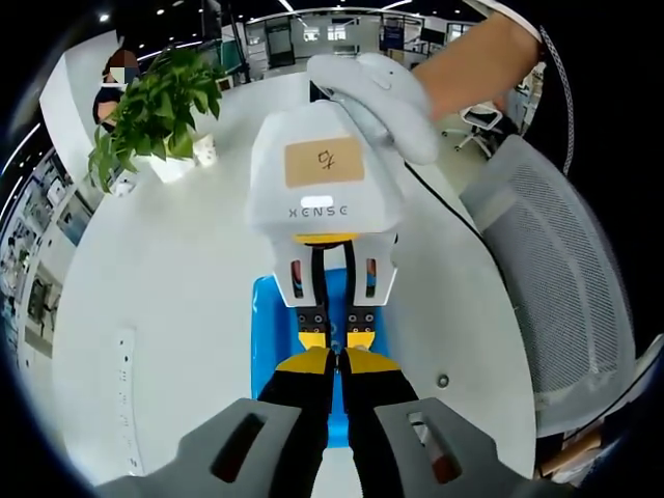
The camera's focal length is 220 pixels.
Weighing the spot at column 201, row 244 against the spot at column 395, row 286 for camera distance, the nearer is the spot at column 395, row 286.
The camera's distance to the spot at column 443, row 130 comes out to 73.4 inches.
Of the spot at column 156, row 281 and the spot at column 427, row 314, nearest the camera position is the spot at column 427, row 314.
The spot at column 217, row 297 appears at a camera distance of 10.2 inches.
From the lens, the spot at column 177, row 99 is about 11.2 inches away.
